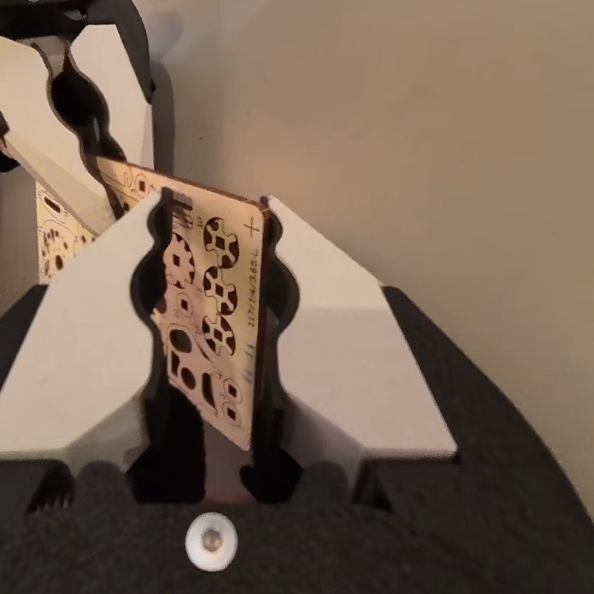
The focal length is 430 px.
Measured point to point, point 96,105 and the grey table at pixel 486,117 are 152 mm apart.
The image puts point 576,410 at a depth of 138 mm.
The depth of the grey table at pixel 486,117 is 155 mm.
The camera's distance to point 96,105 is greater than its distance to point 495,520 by 102 mm.
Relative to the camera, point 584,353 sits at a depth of 139 mm.
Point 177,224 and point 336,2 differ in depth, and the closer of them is point 177,224.
